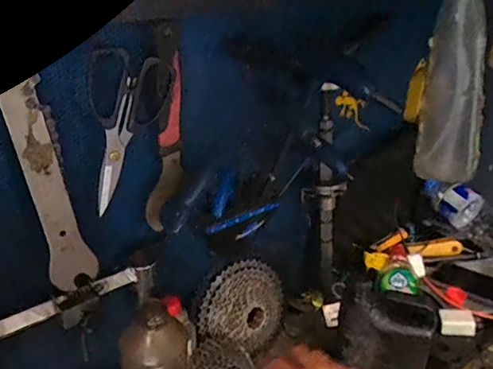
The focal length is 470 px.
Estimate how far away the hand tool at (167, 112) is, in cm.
53.4
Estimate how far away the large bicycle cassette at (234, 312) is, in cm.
73.7
